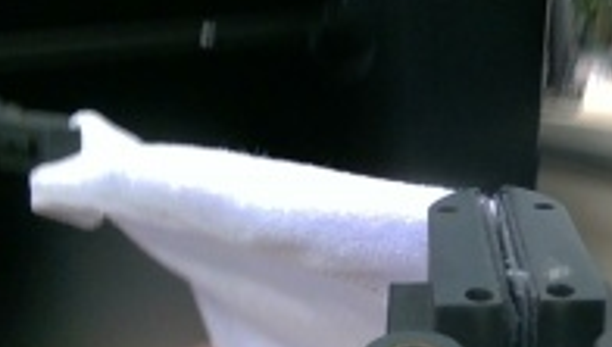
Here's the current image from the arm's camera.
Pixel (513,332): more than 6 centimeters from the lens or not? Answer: yep
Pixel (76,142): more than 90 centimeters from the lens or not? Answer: nope
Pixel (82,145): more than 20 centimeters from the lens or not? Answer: yep
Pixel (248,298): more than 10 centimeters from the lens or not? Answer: yep
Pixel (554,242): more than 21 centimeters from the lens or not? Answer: nope
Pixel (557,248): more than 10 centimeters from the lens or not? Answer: nope
